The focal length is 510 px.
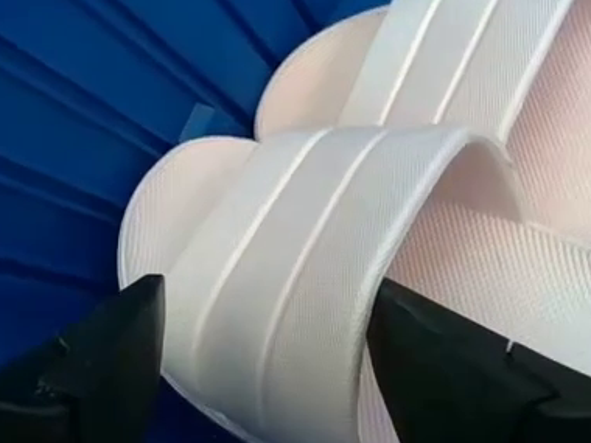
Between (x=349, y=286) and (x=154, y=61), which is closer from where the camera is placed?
(x=349, y=286)

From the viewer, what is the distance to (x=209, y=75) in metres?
0.19

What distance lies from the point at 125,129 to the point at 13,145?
0.132ft

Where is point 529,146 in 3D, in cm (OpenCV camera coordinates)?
(7.1, -2.3, 16.5)

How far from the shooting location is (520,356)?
0.244 ft

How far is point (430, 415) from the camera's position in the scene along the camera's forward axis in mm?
83

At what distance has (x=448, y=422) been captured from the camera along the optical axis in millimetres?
78

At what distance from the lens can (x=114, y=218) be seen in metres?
0.17

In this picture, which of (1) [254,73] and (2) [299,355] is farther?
(1) [254,73]

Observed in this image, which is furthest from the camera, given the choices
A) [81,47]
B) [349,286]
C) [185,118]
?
[185,118]

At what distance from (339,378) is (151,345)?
0.04 metres

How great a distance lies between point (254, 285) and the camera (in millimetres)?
116

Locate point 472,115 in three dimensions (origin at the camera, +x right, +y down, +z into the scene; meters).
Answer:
(0.048, -0.029, 0.146)

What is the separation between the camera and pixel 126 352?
70mm

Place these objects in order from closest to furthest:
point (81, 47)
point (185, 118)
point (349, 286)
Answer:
point (349, 286) → point (81, 47) → point (185, 118)

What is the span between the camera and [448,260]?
0.15 meters

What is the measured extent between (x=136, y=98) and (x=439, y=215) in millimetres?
105

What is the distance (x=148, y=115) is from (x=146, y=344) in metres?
0.11

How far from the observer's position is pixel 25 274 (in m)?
0.15

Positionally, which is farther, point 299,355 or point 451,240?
point 451,240

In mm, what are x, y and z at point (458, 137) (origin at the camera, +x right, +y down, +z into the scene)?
(35, -18, 115)

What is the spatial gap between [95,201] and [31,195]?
0.02 meters

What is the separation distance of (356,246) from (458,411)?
3.8 centimetres
